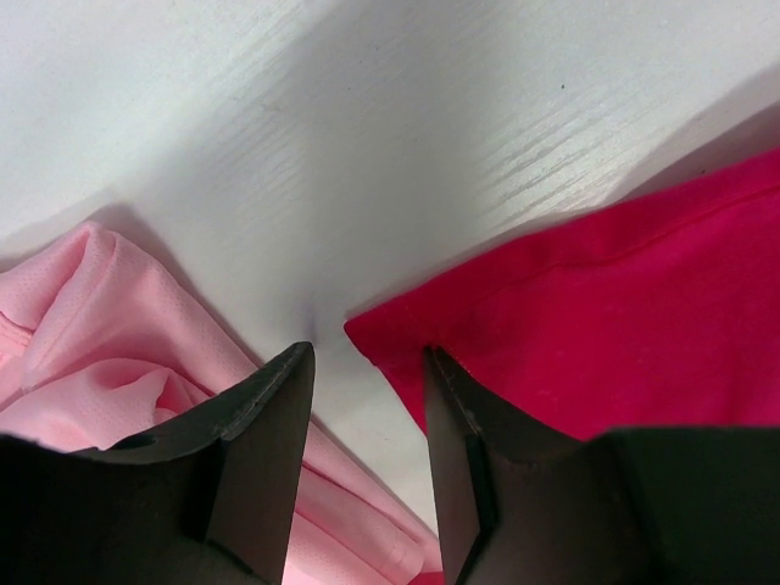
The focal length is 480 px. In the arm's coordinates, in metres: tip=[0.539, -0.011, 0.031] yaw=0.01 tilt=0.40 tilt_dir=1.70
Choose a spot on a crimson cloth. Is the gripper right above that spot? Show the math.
Crimson cloth: at (631, 313)
Spot straight below the gripper: (368, 349)
Offset right in the image ≈ 0.074 m
Offset up in the image ≈ 0.021 m
Image right, in the arm's axes = (cos(yaw), sin(yaw)) = (cos(0.01), sin(0.01)) = (1.000, 0.010)
Image up, in the arm's axes = (-sin(yaw), cos(yaw)) = (-0.010, 1.000)
Move = offset right * image right + offset up * image up = 0.074 * (1.000, 0.010) + 0.021 * (-0.010, 1.000) = (0.074, 0.022) m
Target = tip + move = (0.539, -0.011) + (0.074, 0.022) = (0.613, 0.011) m
Distance to move = sqrt(0.074^2 + 0.022^2) = 0.077 m
Lined up (within 0.02 m)? 0.077 >= 0.02, so no
